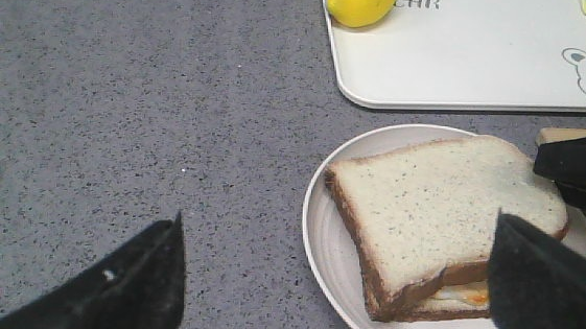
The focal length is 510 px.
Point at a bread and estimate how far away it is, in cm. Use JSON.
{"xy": [419, 206], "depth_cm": 31.7}
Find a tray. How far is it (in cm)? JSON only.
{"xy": [482, 39], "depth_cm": 55.4}
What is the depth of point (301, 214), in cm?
35.9
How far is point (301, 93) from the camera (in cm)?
45.4
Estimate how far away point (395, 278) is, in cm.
28.1
